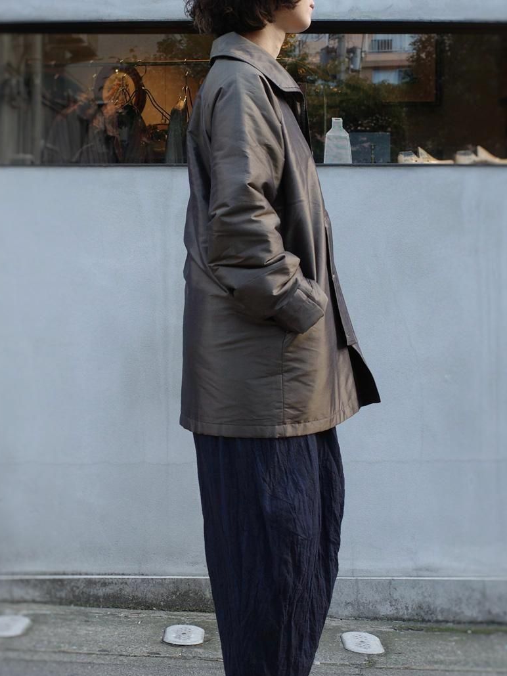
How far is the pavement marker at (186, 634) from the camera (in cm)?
278.0
